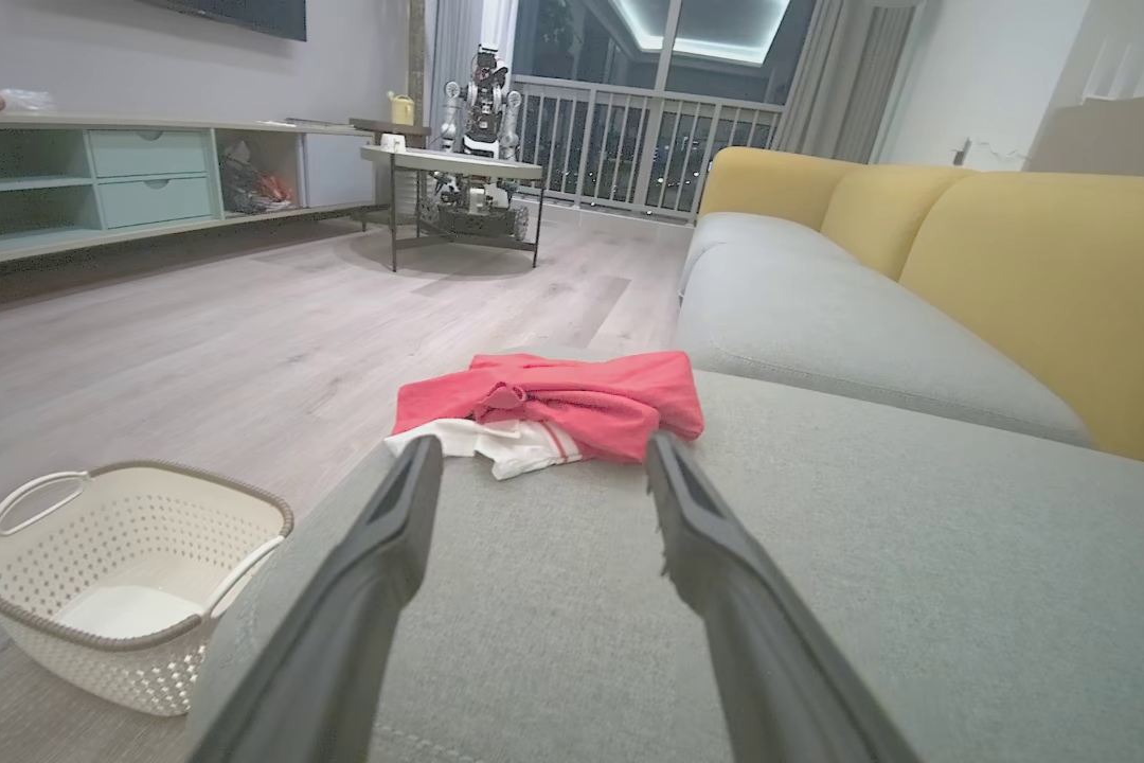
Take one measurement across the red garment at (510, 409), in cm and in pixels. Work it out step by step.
Actual span ≈ 23.7 cm
Edges: (397, 411), (699, 406)
Span in pixels = √((699 − 397)² + (411 − 406)²) = 302 px
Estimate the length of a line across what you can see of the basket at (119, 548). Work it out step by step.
Actual span ≈ 26.9 cm
Edges: (50, 670), (169, 463)
Span in pixels = √((169 − 50)² + (670 − 463)²) = 239 px
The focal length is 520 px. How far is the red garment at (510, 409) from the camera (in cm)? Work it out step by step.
Depth = focal length × actual span ÷ span in pixels = 520 × 23.7 ÷ 302 = 40.8 cm
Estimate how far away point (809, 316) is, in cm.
89.7
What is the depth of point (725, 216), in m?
2.335
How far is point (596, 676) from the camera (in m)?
0.245
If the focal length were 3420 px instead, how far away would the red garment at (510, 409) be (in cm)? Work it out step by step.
Depth = focal length × actual span ÷ span in pixels = 3420 × 23.7 ÷ 302 = 268.4 cm
